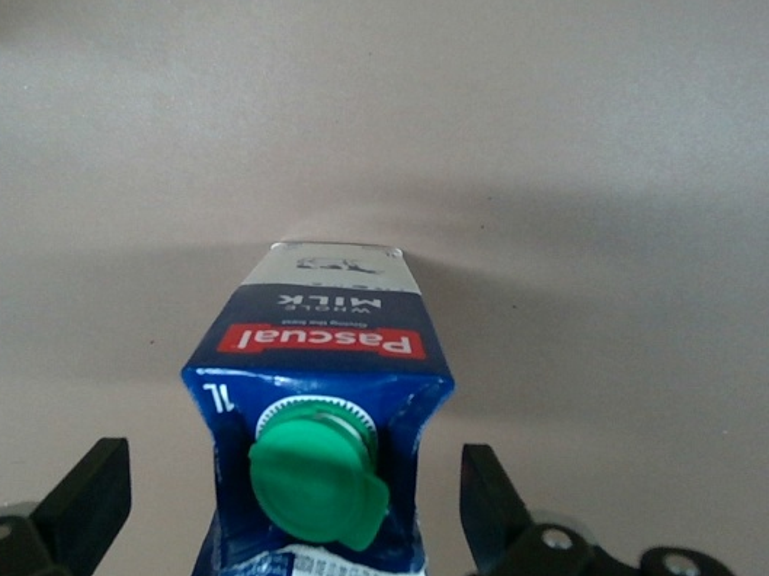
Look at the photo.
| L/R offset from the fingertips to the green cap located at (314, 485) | 7 mm to the right. |
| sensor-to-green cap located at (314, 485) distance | 129 mm. |
